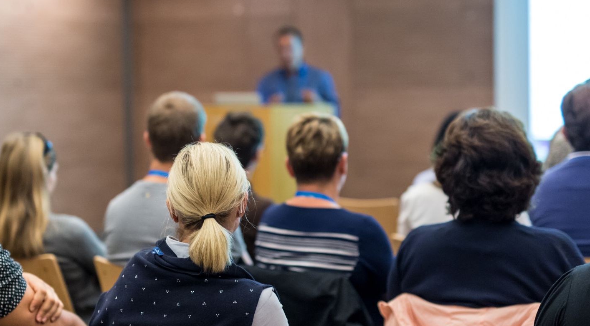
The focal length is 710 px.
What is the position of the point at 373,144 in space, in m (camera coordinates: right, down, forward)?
(0.70, -0.17, 6.35)

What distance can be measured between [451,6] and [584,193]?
3875 millimetres

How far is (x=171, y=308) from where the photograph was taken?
62.4 inches

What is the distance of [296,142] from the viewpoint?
8.26ft

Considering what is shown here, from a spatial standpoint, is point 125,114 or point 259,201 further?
point 125,114

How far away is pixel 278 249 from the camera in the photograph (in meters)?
2.37

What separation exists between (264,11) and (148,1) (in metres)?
1.34

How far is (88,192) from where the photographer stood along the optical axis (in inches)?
279

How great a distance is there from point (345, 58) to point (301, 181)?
4.00 metres

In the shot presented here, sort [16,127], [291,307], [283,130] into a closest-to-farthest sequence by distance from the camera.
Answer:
[291,307]
[283,130]
[16,127]

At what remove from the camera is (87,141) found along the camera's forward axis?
23.0 ft

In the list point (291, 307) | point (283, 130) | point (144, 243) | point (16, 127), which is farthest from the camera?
point (16, 127)

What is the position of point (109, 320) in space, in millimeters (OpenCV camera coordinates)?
(-430, 365, 1657)

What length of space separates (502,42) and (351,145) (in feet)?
5.23

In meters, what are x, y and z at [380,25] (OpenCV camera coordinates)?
(0.75, -1.20, 6.19)

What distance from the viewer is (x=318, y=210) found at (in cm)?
235

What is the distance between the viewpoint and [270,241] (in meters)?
2.40

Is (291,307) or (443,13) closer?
(291,307)

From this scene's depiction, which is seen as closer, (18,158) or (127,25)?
(18,158)

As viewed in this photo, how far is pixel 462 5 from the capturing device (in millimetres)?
5877

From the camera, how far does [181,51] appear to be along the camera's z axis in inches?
283

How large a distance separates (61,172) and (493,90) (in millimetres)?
4048

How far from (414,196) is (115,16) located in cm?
510
